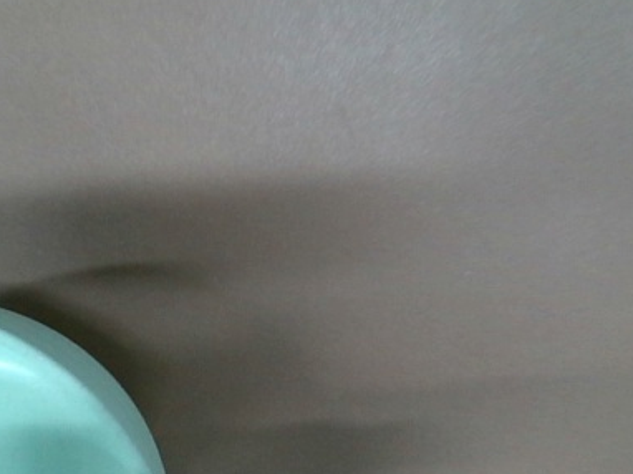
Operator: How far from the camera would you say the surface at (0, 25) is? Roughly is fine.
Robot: That's 7 in.
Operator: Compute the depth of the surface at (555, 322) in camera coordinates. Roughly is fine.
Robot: Around 8 in.
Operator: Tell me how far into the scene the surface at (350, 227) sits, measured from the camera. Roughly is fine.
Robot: 7 in.
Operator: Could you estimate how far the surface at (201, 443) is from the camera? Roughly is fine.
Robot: Looks like 8 in.
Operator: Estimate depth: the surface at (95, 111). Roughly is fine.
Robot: Approximately 7 in.
